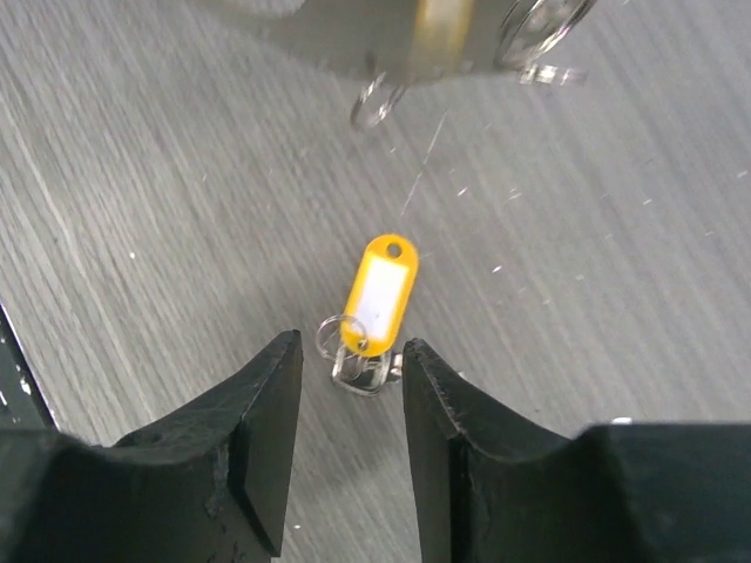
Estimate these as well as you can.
* **the yellow key at 388,264 real-world length:** 0.05 metres.
* **the yellow key at 388,264 breadth:** 0.02 metres.
* **range to the yellow key at 388,264:** 0.19 metres.
